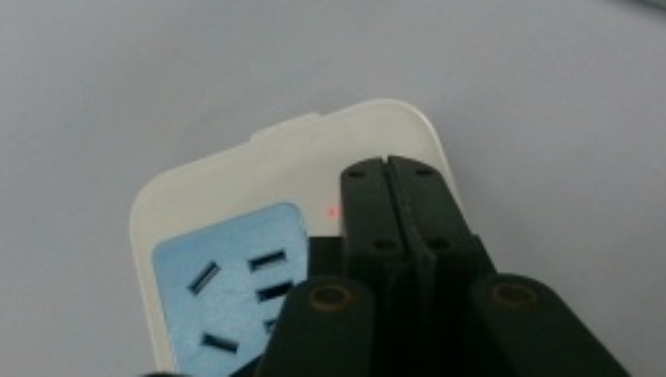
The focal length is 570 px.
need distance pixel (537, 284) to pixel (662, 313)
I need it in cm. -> 7.4
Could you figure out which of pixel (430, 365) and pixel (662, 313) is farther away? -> pixel (662, 313)
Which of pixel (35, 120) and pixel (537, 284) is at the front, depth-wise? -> pixel (537, 284)
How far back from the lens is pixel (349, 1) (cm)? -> 15.3
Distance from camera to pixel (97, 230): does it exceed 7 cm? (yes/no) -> yes
